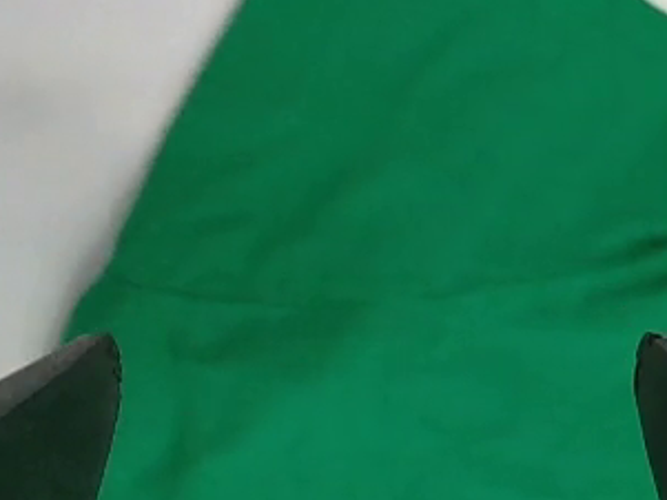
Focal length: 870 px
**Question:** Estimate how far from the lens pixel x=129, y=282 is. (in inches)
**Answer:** 11

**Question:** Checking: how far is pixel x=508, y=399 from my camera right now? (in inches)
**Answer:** 12

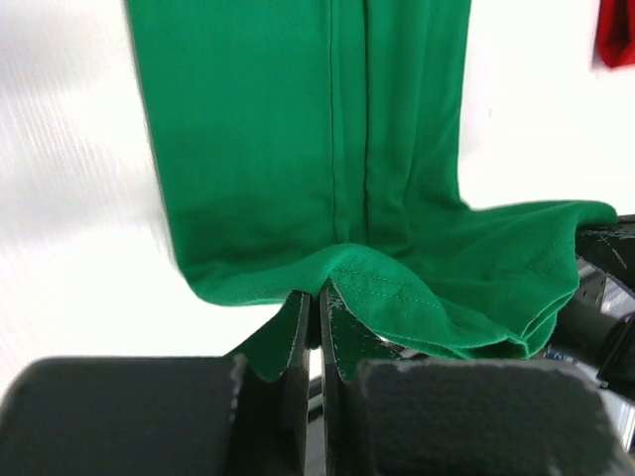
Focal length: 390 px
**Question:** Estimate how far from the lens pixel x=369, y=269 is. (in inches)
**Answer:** 6

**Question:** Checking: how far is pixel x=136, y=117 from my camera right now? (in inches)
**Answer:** 8

